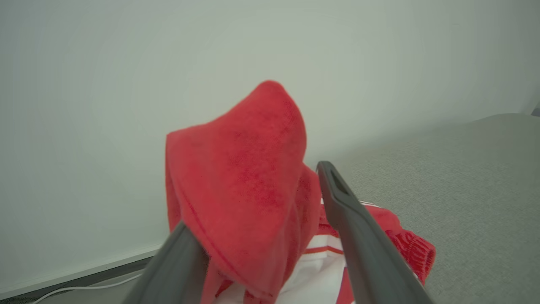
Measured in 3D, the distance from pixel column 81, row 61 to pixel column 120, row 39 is 64 millimeters.
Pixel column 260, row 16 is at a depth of 320 millimeters.
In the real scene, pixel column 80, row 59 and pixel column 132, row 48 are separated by 72 millimeters, point to point.
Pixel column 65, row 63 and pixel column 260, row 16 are 288 millimeters apart.
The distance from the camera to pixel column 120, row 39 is 285 millimeters.
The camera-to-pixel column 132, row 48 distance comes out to 294 millimeters.
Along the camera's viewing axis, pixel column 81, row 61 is 283 millimeters out.
